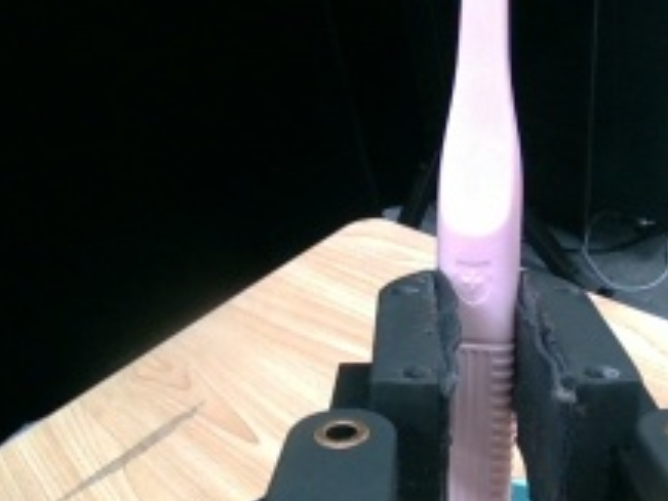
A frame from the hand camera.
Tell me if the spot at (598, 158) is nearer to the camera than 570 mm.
No

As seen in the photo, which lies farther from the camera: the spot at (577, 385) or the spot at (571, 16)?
For the spot at (577, 385) versus the spot at (571, 16), the deeper object is the spot at (571, 16).

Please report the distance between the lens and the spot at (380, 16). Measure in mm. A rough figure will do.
The photo places the spot at (380, 16) at a depth of 1138 mm.

